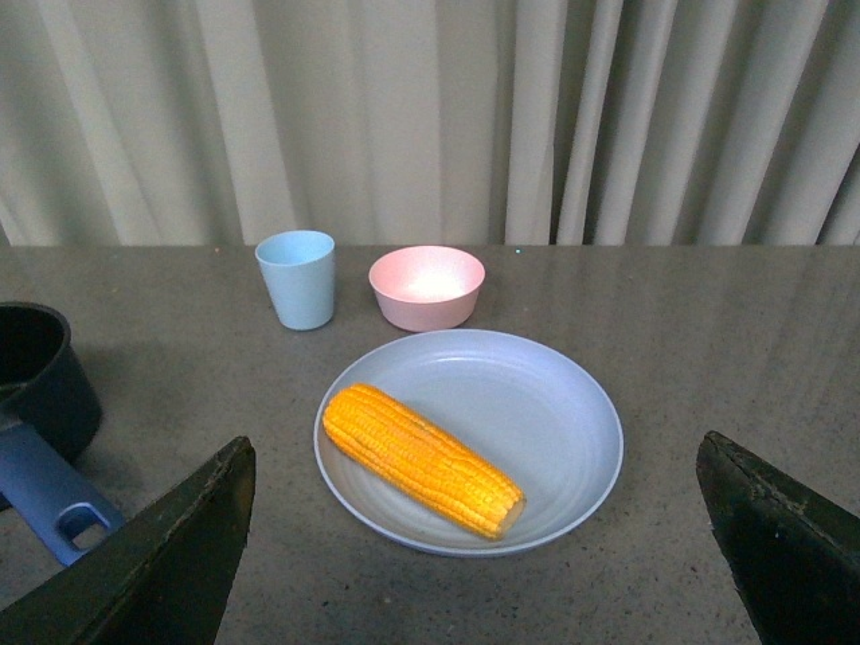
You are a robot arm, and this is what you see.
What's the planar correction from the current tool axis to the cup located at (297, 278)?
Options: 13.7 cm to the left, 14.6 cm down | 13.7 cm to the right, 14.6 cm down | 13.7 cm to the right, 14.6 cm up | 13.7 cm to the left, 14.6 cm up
13.7 cm to the left, 14.6 cm down
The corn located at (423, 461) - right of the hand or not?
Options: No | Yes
No
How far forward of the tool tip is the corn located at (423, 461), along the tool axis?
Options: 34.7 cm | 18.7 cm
18.7 cm
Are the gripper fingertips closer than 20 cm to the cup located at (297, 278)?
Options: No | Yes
No
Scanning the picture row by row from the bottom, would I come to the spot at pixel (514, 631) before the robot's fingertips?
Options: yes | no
yes
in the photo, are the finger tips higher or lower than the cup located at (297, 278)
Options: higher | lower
lower
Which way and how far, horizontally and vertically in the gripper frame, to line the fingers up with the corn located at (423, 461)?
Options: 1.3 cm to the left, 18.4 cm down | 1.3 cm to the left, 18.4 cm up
1.3 cm to the left, 18.4 cm down
